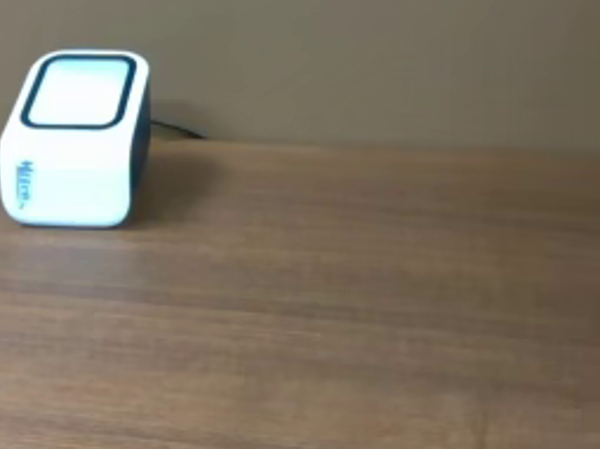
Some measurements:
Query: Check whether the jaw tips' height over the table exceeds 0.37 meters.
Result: Nope
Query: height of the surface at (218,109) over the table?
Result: 0.027 meters
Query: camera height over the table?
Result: 0.261 meters
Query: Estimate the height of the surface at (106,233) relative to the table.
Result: 0.000 meters
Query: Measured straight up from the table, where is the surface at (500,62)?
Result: 0.073 meters
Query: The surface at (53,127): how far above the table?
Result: 0.064 meters
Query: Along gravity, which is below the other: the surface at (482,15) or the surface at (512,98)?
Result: The surface at (512,98)
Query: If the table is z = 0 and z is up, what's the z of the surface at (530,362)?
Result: 0.000 meters
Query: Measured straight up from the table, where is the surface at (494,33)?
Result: 0.096 meters
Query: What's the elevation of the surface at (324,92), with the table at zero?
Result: 0.045 meters
